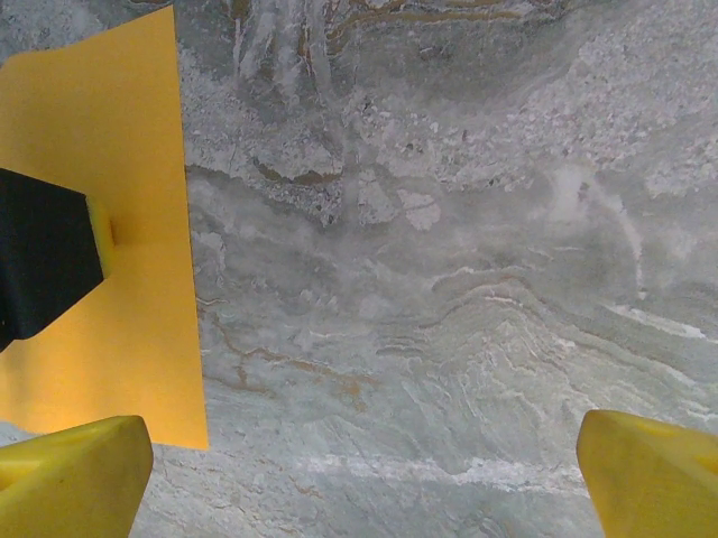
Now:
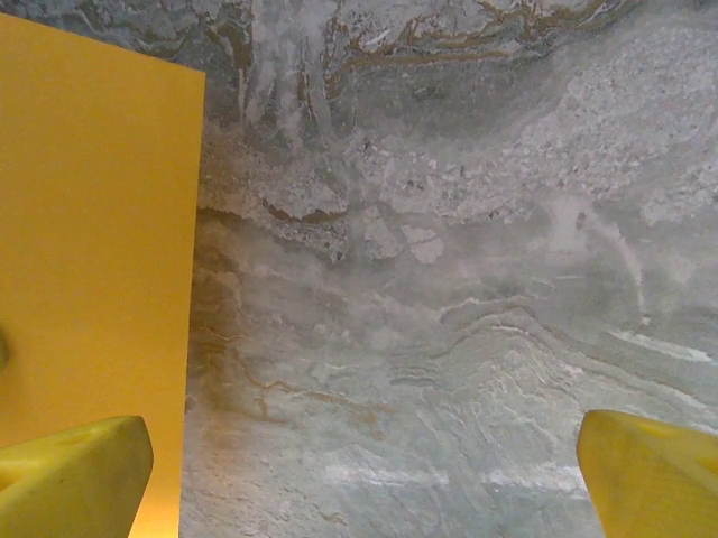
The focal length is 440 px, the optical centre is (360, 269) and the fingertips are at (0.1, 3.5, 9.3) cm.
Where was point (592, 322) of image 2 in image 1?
[588, 295]
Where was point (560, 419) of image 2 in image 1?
[549, 393]
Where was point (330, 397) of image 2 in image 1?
[313, 366]
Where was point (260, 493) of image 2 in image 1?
[234, 464]
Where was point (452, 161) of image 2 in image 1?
[455, 125]
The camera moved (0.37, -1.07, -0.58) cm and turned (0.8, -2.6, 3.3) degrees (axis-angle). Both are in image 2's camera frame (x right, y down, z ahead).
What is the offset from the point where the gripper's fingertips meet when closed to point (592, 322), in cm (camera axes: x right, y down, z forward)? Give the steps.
Same point in image 1: (588, 295)
Lens distortion: small
With the camera's turn undone = (588, 295) rotated by (-0.8, 2.6, -3.3) degrees = (615, 288)
Shift in y = 288 − 322 = -34 px
Pixels from centre = 288 − 269 = 19 px
Depth = (focal length × move down − pixels from centre × move ahead) ÷ shift = (440 × (-1.07) − 19 × (-0.58)) ÷ (-34) = (-470.8 − (-11.02)) ÷ (-34) = -459.78 ÷ (-34) = 13.5 cm
Right of the camera = (x − centre x) × depth ÷ focal length = (592 − 360) × 13.5 ÷ 440 = 7.1 cm
Down from the camera = (y − centre y) × depth ÷ focal length = (322 − 269) × 13.5 ÷ 440 = 1.6 cm
From the fingertips = (right, down, depth) − fingertips = (7.1, 1.6, 13.5) − (0.1, 3.5, 9.3) = (7.0, -1.9, 4.2) cm
Would closing now pinch that exact spot? no
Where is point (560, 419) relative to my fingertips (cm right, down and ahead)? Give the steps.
Same point in image 1: (549, 393)
Lens distortion: small
With the camera's turn undone = (549, 393) rotated by (-0.8, 2.6, -3.3) degrees = (581, 390)
Shift in y = 390 − 419 = -29 px
Pixels from centre = 390 − 269 = 121 px
Depth = (focal length × move down − pixels from centre × move ahead) ÷ shift = (440 × (-1.07) − 121 × (-0.58)) ÷ (-29) = (-470.8 − (-70.18)) ÷ (-29) = -400.62 ÷ (-29) = 13.8 cm
Right of the camera = (x − centre x) × depth ÷ focal length = (560 − 360) × 13.8 ÷ 440 = 6.3 cm
Down from the camera = (y − centre y) × depth ÷ focal length = (419 − 269) × 13.8 ÷ 440 = 4.7 cm
From the fingertips = (right, down, depth) − fingertips = (6.3, 4.7, 13.8) − (0.1, 3.5, 9.3) = (6.2, 1.2, 4.5) cm
Would closing now pinch that exact spot? no
